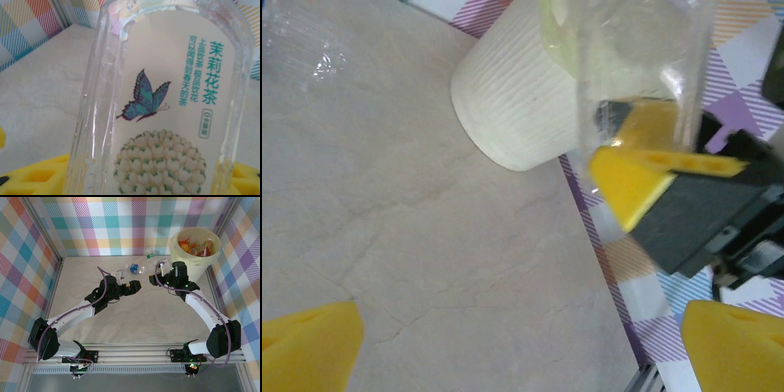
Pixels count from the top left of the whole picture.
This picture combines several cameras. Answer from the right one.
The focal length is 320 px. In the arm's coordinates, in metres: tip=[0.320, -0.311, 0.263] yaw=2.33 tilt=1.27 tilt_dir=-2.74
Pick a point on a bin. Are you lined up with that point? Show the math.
Bin: at (515, 98)
Where the gripper would land if it went straight down: (265, 391)
Offset right in the picture: about 0.119 m
Offset up in the picture: about 0.335 m
Picture right, in the arm's axes = (cos(yaw), sin(yaw)) = (cos(2.33), sin(2.33)) = (-0.688, 0.725)
Picture up, in the arm's axes = (-sin(yaw), cos(yaw)) = (-0.725, -0.688)
Move = offset right * picture right + offset up * picture up = 0.119 * (-0.688, 0.725) + 0.335 * (-0.725, -0.688) = (-0.325, -0.144) m
New position = tip + move = (0.320, -0.311) + (-0.325, -0.144) = (-0.005, -0.455) m
Length of the move = sqrt((-0.325)^2 + (-0.144)^2) = 0.355 m
Lined up (within 0.02 m)? 0.355 >= 0.02, so no
